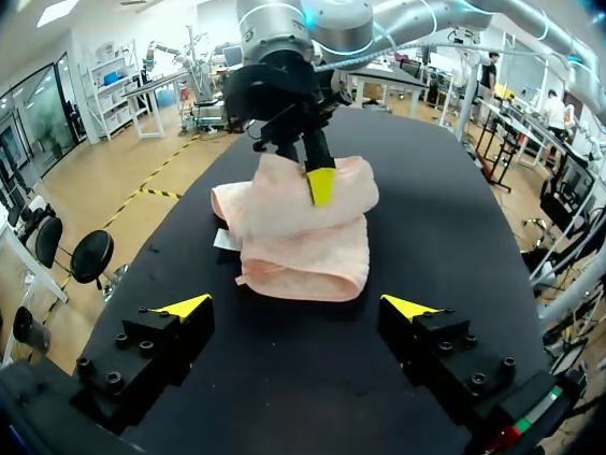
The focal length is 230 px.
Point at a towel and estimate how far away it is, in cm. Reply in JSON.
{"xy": [303, 252], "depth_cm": 25.1}
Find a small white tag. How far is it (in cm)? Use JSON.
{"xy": [225, 241], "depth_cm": 31.4}
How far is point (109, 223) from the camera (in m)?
1.432
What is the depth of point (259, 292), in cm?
26.6
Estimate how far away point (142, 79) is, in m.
2.967
